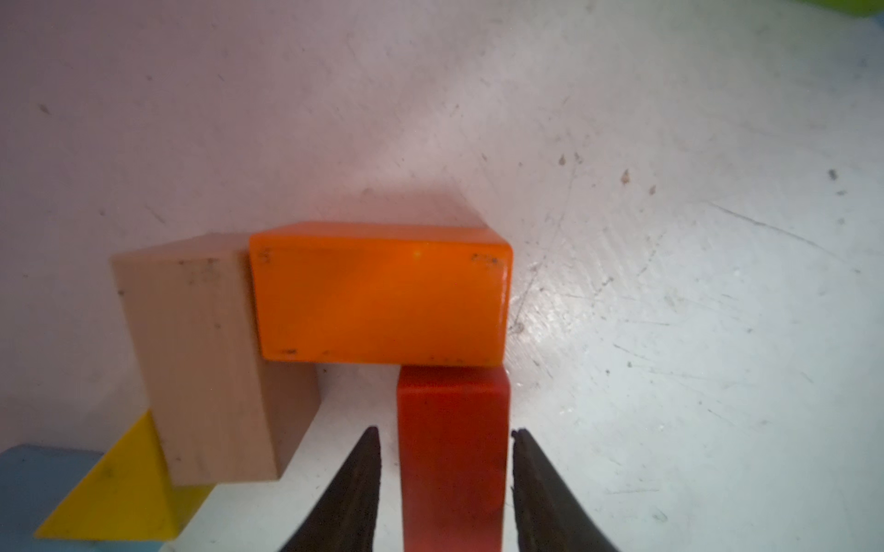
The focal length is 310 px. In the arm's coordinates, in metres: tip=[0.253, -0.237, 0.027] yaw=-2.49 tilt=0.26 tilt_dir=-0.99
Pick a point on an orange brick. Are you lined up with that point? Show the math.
Orange brick: pixel (380, 296)
Going straight down, the gripper lands at: (444, 445)
Offset right in the picture ~ -0.014 m
Offset up in the picture ~ 0.049 m
Picture right, in the arm's axes = (cos(yaw), sin(yaw)) = (cos(-2.49), sin(-2.49)) = (-0.795, -0.606)
Picture up, in the arm's axes = (-sin(yaw), cos(yaw)) = (0.606, -0.795)
Move = offset right * picture right + offset up * picture up = -0.014 * (-0.795, -0.606) + 0.049 * (0.606, -0.795) = (0.041, -0.030) m
New position = tip + move = (0.253, -0.237) + (0.041, -0.030) = (0.294, -0.267) m
Distance to move = sqrt(0.041**2 + (-0.030)**2) = 0.051 m
Lined up (within 0.02 m)? 0.051 >= 0.02, so no
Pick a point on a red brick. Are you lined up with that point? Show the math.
Red brick: pixel (451, 458)
Going straight down, the gripper lands at: (444, 445)
Offset right in the picture ~ 0.002 m
Offset up in the picture ~ 0.009 m (measured parallel to the ground, though from here the point appears below the landing spot)
Picture right, in the arm's axes = (cos(yaw), sin(yaw)) = (cos(-2.49), sin(-2.49)) = (-0.795, -0.606)
Picture up, in the arm's axes = (-sin(yaw), cos(yaw)) = (0.606, -0.795)
Move = offset right * picture right + offset up * picture up = 0.002 * (-0.795, -0.606) + 0.009 * (0.606, -0.795) = (0.004, -0.008) m
New position = tip + move = (0.253, -0.237) + (0.004, -0.008) = (0.257, -0.245) m
Distance to move = sqrt(0.004**2 + (-0.008)**2) = 0.009 m
Lined up (within 0.02 m)? 0.009 < 0.02, so yes
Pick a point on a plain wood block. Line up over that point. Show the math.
Plain wood block: pixel (200, 344)
Going straight down, the gripper lands at: (444, 445)
Offset right in the picture ~ -0.059 m
Offset up in the picture ~ 0.037 m
Picture right, in the arm's axes = (cos(yaw), sin(yaw)) = (cos(-2.49), sin(-2.49)) = (-0.795, -0.606)
Picture up, in the arm's axes = (-sin(yaw), cos(yaw)) = (0.606, -0.795)
Move = offset right * picture right + offset up * picture up = -0.059 * (-0.795, -0.606) + 0.037 * (0.606, -0.795) = (0.069, 0.006) m
New position = tip + move = (0.253, -0.237) + (0.069, 0.006) = (0.322, -0.231) m
Distance to move = sqrt(0.069**2 + 0.006**2) = 0.069 m
Lined up to begin with (within 0.02 m)? 0.069 >= 0.02, so no
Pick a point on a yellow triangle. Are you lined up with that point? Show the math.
Yellow triangle: pixel (124, 487)
Going straight down, the gripper lands at: (444, 445)
Offset right in the picture ~ -0.087 m
Offset up in the picture ~ -0.002 m
Picture right, in the arm's axes = (cos(yaw), sin(yaw)) = (cos(-2.49), sin(-2.49)) = (-0.795, -0.606)
Picture up, in the arm's axes = (-sin(yaw), cos(yaw)) = (0.606, -0.795)
Move = offset right * picture right + offset up * picture up = -0.087 * (-0.795, -0.606) + (-0.002) * (0.606, -0.795) = (0.068, 0.054) m
New position = tip + move = (0.253, -0.237) + (0.068, 0.054) = (0.321, -0.183) m
Distance to move = sqrt(0.068**2 + 0.054**2) = 0.087 m
Lined up (within 0.02 m)? 0.087 >= 0.02, so no
